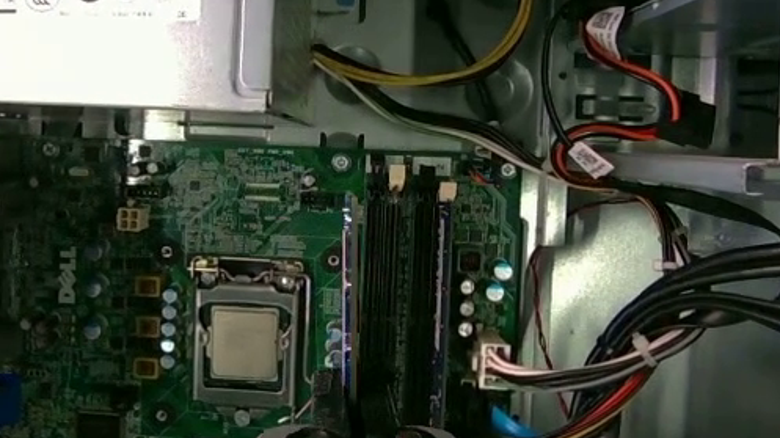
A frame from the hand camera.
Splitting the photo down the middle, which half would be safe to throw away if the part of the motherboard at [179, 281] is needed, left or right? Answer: right
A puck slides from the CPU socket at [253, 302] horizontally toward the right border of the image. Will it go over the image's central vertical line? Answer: yes
